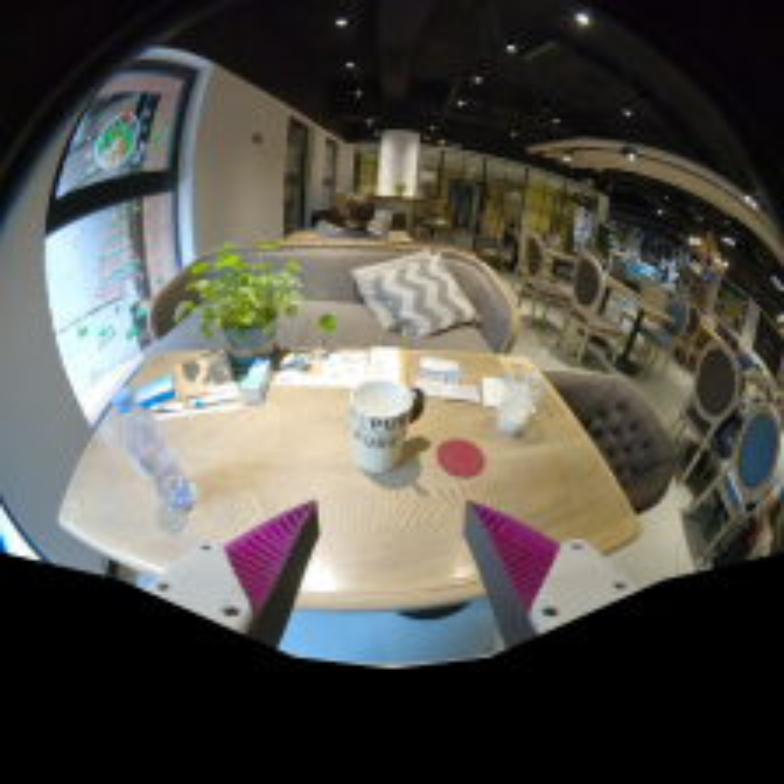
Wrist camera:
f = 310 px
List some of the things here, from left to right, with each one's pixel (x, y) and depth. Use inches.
1. clear plastic bottle: [141, 435]; 11.5 in
2. green potted plant: [246, 302]; 22.6 in
3. gray sofa: [327, 285]; 61.6 in
4. white mug: [383, 411]; 19.4 in
5. white cylindrical lamp: [400, 152]; 153.6 in
6. gray zigzag pillow: [425, 299]; 54.0 in
7. red round coaster: [463, 460]; 20.6 in
8. gray round-back chair: [537, 285]; 108.9 in
9. gray round-back chair: [586, 316]; 85.0 in
10. green potted plant: [603, 239]; 177.1 in
11. gray tufted armchair: [617, 418]; 34.1 in

